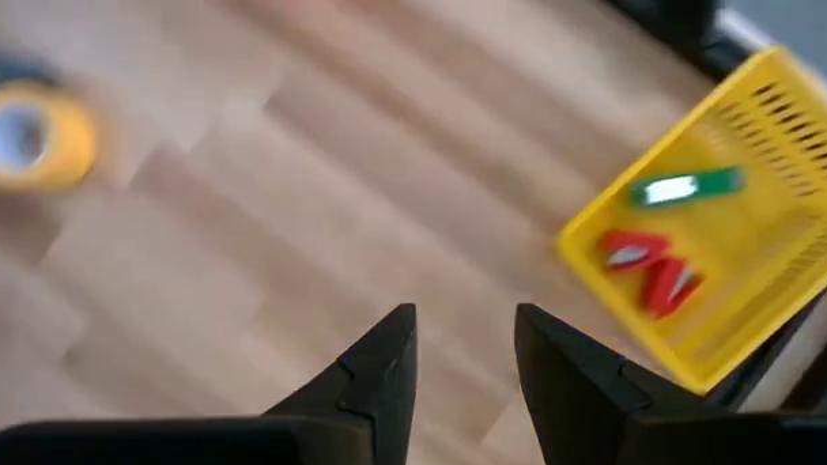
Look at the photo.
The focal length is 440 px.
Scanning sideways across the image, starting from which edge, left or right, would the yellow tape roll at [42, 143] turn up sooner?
Left
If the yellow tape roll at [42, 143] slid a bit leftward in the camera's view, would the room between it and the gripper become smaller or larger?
Larger
